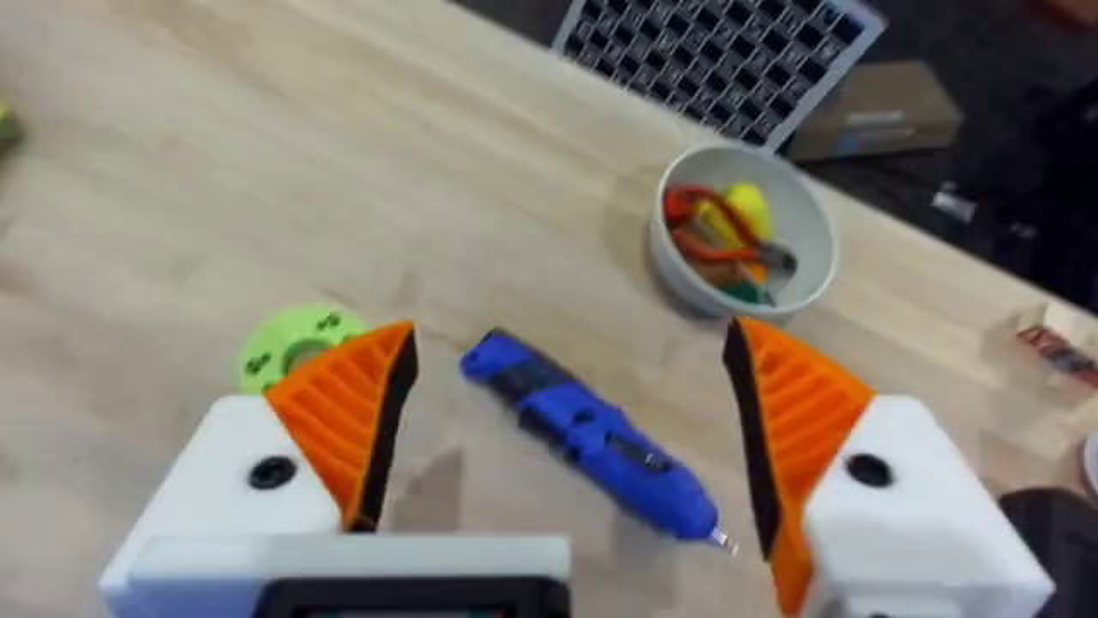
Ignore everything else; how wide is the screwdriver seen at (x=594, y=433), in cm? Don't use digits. five centimetres
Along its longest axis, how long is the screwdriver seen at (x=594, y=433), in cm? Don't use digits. twenty-three centimetres
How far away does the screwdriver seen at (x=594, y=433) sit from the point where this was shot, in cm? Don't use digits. forty-two centimetres
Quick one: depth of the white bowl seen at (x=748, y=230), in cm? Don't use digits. fifty centimetres
